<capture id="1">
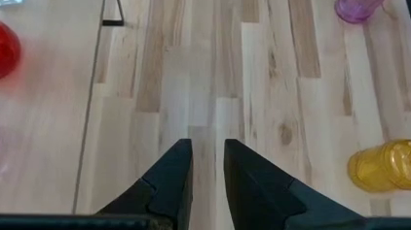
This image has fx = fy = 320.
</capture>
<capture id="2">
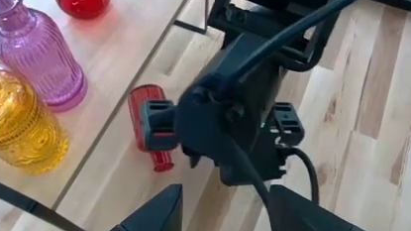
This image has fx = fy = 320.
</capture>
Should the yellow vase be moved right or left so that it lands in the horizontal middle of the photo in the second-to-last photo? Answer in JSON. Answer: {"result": "left"}
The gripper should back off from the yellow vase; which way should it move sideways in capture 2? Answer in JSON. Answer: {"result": "right"}
